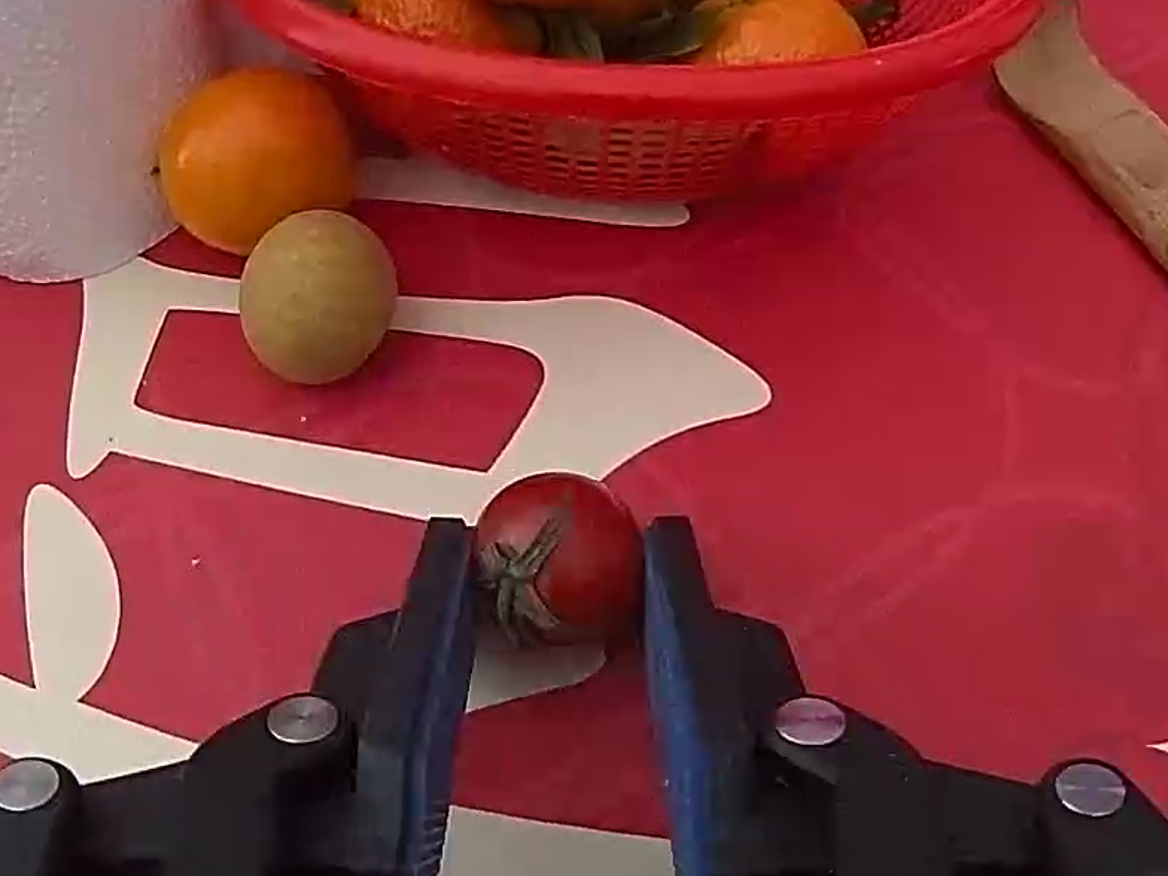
To grab the orange seen at (x=255, y=148) from the side while staying clear of the red cherry tomato seen at (x=553, y=538), approach from its left or right side, camera's view? left
Sorting items by how far they are from the camera, closest first, does the red cherry tomato seen at (x=553, y=538) come after the long wooden back scratcher? no
Measuring in pixels up from the bottom edge of the photo, is the long wooden back scratcher at a greater height than the red cherry tomato seen at (x=553, y=538)? yes
If a point cloud filter discards everything beyond a cutoff distance, which of the red cherry tomato seen at (x=553, y=538) or the long wooden back scratcher could survive while the other is cut? the red cherry tomato
A guess about which side of the red cherry tomato seen at (x=553, y=538) the long wooden back scratcher is on turned out incorrect. Which side was guessed, right or left? left
Would the long wooden back scratcher mostly fit inside a crop of the image's right half? yes
